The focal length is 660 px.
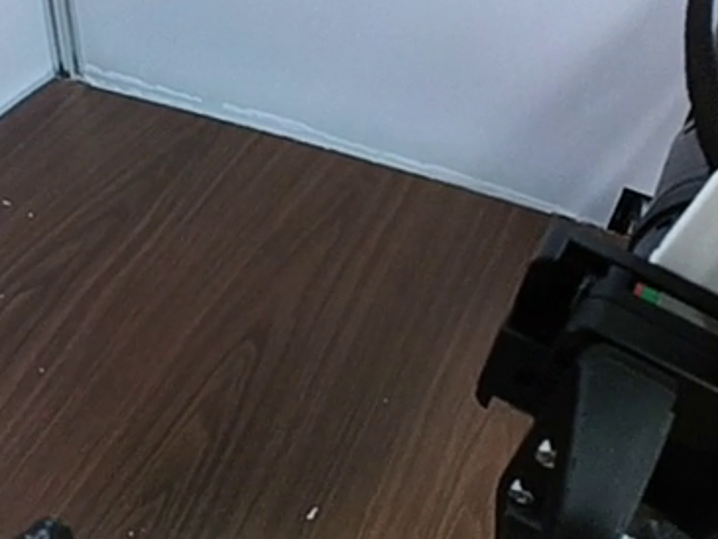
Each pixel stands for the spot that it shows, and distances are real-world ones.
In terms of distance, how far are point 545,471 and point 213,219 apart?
18.76 inches

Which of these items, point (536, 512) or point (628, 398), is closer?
point (628, 398)

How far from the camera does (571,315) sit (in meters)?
0.13

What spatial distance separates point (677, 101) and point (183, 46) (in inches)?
21.36

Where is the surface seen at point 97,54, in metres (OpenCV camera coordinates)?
(-0.339, -0.275, 0.779)

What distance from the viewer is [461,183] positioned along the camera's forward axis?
27.50 inches

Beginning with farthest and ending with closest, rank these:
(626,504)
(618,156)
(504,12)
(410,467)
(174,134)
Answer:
(174,134)
(618,156)
(504,12)
(410,467)
(626,504)

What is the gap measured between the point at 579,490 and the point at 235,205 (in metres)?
0.52

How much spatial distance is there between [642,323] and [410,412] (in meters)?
0.34

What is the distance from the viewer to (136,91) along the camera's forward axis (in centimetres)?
74.0

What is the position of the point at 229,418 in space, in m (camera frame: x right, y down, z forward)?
(-0.088, 0.101, 0.437)

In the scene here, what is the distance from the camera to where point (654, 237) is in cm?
17.5

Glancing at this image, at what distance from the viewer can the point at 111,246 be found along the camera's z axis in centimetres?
54.4

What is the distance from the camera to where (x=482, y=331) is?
1.679ft

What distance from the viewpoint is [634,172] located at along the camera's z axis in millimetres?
626

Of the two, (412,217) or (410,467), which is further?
(412,217)

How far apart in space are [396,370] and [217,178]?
0.27m

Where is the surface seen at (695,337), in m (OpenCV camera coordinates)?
(0.068, 0.014, 0.121)

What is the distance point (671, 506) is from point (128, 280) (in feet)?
1.52

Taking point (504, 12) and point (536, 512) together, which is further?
point (504, 12)

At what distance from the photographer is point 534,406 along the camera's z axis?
161 mm

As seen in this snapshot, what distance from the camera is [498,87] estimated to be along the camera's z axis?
2.044ft

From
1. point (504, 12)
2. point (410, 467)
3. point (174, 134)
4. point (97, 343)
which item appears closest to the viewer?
point (410, 467)
